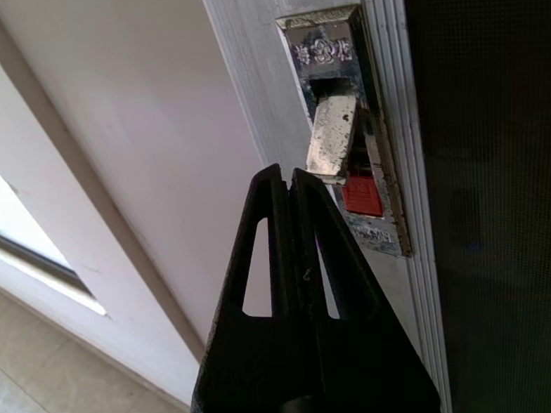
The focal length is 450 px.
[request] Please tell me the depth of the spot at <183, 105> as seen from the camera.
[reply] Approximately 56.8 centimetres.
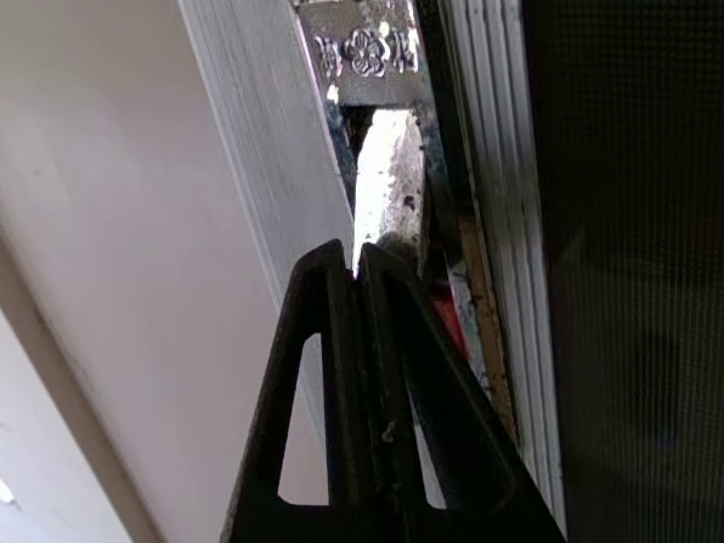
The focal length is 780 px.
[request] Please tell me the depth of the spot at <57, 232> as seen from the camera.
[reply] Approximately 71.7 centimetres.
